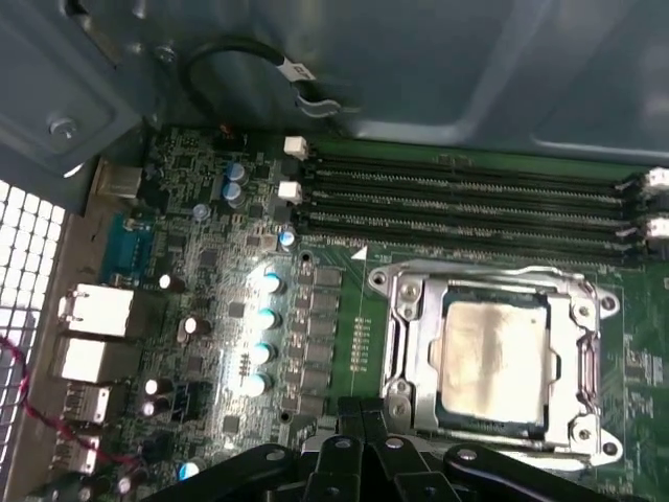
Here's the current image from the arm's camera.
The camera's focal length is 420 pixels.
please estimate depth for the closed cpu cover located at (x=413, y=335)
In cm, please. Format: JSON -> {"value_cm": 16.6}
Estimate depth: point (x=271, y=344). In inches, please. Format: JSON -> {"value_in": 6.8}
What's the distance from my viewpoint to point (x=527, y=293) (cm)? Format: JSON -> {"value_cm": 16.7}
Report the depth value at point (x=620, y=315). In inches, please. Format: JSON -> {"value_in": 6.6}
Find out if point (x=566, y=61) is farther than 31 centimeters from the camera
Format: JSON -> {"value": false}
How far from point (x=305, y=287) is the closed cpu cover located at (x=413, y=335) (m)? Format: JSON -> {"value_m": 0.048}
